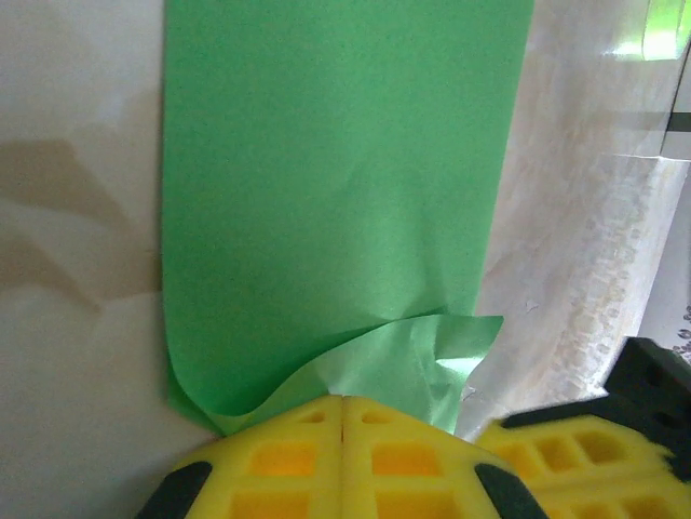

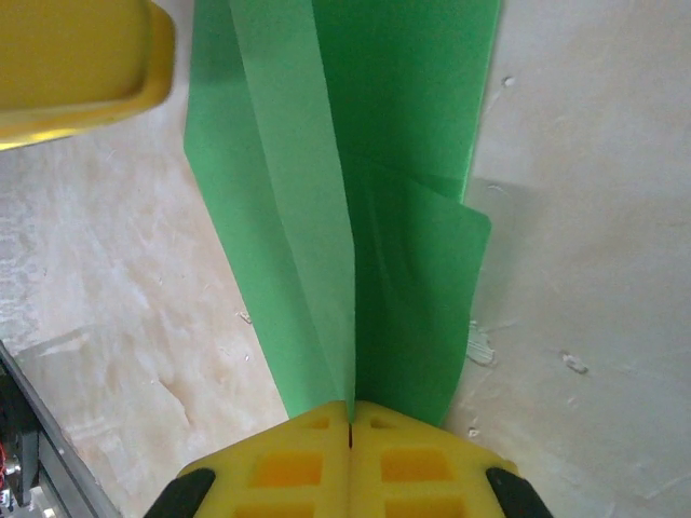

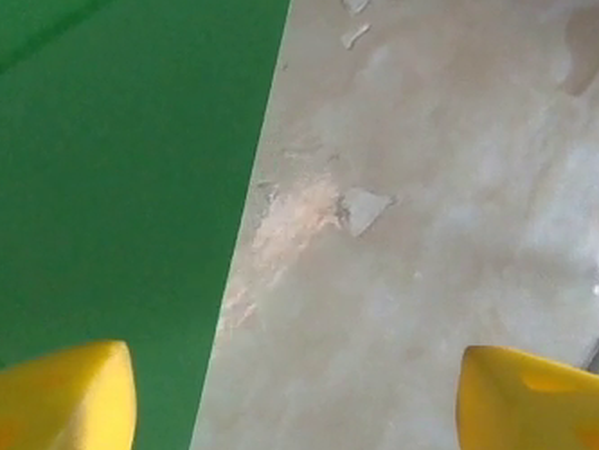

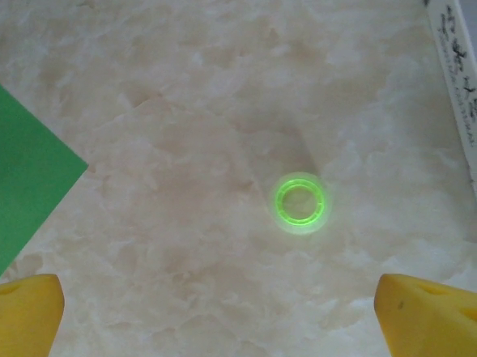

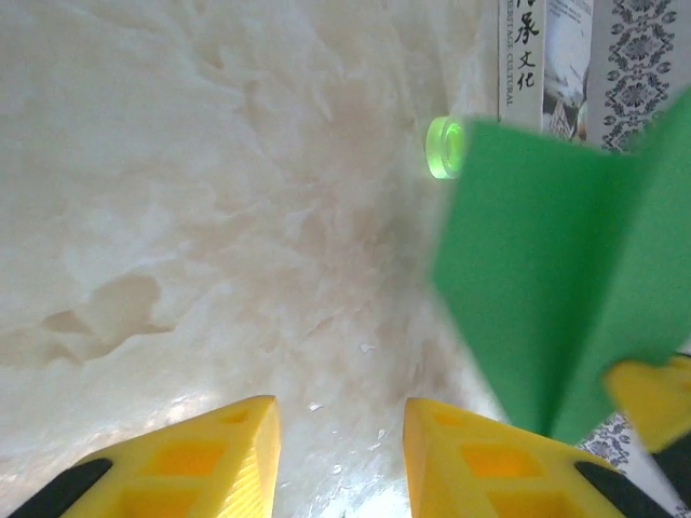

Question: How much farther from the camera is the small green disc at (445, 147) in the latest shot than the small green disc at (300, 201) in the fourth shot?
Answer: 66 mm.

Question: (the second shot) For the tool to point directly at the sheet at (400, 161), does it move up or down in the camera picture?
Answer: Up.

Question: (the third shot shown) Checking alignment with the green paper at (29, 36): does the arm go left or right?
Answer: Left.

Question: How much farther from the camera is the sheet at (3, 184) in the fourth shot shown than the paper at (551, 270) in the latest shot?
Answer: 114 mm.

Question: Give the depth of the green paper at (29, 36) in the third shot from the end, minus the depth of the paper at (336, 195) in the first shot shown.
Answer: 45 mm.

